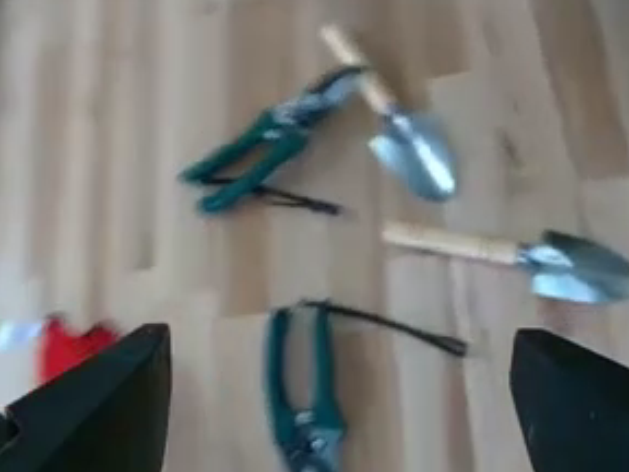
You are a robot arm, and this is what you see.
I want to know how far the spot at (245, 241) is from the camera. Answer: About 541mm
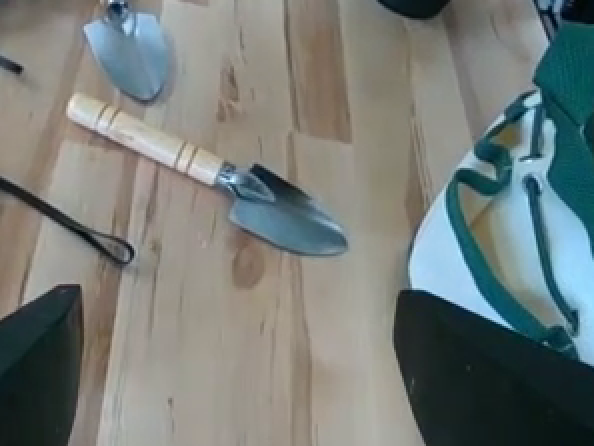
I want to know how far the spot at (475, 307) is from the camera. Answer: About 310mm
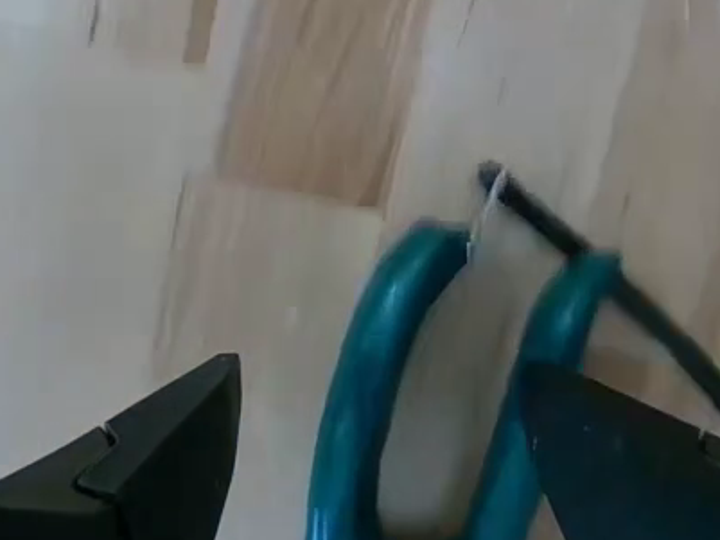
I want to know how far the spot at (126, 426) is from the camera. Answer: About 74mm
